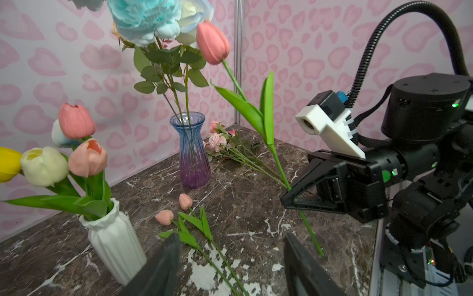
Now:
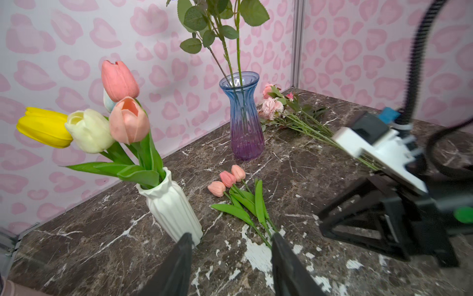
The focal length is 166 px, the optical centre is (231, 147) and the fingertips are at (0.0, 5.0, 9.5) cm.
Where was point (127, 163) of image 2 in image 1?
[75, 195]
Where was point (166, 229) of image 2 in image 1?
[107, 264]
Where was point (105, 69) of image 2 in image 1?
[66, 111]
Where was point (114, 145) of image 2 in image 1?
[65, 179]
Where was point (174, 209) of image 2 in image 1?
[119, 239]
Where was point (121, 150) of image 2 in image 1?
[69, 183]
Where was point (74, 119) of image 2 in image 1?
[30, 155]
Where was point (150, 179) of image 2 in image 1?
[98, 210]
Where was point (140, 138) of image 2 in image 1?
[98, 172]
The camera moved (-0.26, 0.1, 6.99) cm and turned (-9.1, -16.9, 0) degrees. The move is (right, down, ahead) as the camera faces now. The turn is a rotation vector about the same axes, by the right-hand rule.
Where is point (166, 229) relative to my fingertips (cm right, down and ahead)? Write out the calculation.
Same point in image 1: (107, 264)
Lens distortion: small, but non-square pixels can throw off triangulation
Estimated depth: about 29.1 cm
Right of the camera: about -11.4 cm
Down from the camera: about 13.5 cm
From the fingertips = (right, down, depth) - fingertips = (-11.4, 13.5, 29.1) - (0.0, 5.0, 9.5) = (-11.4, 8.5, 19.6) cm
Between the fingers? no
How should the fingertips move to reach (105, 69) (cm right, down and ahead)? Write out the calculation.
Same point in image 1: (66, 111)
Lens distortion: small
With the camera's turn undone = (66, 111) rotated by (9.1, 16.9, 0) degrees = (139, 93)
Disparity in x = 139 - 105 = 34 px
Pixels from centre = 139 - 231 = -92 px
Depth = (focal length * move right - pixels from centre * move ahead) / disparity = (166 * (-0.26) - (-92) * 6.99) / 34 = (-43.16 - (-643.08)) / 34 = 599.92 / 34 = 17.6 cm
Right of the camera: about -13.3 cm
Down from the camera: about -7.8 cm
From the fingertips = (right, down, depth) - fingertips = (-13.3, -7.8, 17.6) - (0.0, 5.0, 9.5) = (-13.3, -12.8, 8.1) cm
Between the fingers? no
